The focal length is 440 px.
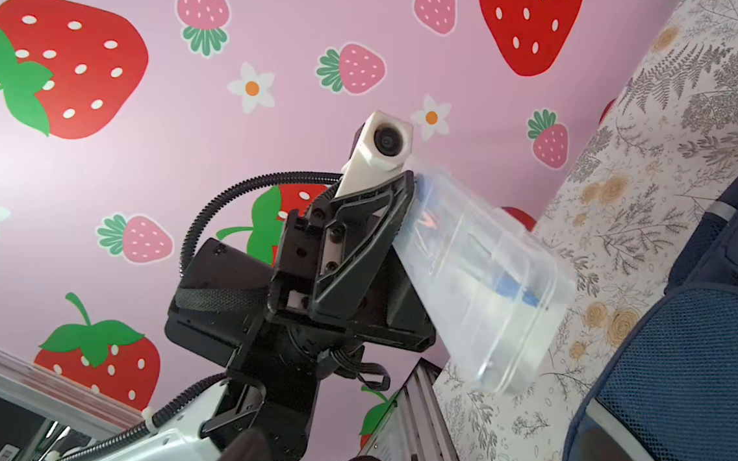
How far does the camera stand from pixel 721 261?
24.9cm

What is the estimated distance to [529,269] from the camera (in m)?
0.117

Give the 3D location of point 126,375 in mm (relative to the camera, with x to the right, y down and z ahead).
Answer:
(-353, 199, 713)

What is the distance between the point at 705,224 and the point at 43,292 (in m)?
0.803

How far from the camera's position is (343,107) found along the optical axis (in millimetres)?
636

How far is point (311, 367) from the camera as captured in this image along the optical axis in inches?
11.86

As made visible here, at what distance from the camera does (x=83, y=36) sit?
0.598 m

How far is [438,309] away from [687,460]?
6.08 inches

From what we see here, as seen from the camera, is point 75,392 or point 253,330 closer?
point 253,330

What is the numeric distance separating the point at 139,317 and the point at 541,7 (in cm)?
73.6

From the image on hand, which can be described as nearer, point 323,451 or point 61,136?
point 61,136

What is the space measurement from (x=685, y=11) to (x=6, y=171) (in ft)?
3.079

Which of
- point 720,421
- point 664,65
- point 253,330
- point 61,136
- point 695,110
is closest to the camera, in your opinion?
point 720,421

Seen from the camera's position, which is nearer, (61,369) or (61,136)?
(61,136)

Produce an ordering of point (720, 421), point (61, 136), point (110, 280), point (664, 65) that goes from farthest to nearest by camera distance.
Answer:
point (110, 280), point (61, 136), point (664, 65), point (720, 421)

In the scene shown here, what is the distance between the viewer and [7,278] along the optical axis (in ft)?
2.192

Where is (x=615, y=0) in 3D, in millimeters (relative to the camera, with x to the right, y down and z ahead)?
(386, -338, 621)

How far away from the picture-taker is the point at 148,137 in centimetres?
63.1

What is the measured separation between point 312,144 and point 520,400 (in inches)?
16.53

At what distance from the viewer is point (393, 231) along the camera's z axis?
8.15 inches

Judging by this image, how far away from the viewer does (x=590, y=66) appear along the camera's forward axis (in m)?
0.641

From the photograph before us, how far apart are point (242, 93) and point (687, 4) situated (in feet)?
2.083

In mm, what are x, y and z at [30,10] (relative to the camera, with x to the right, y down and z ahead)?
(-418, -261, 589)
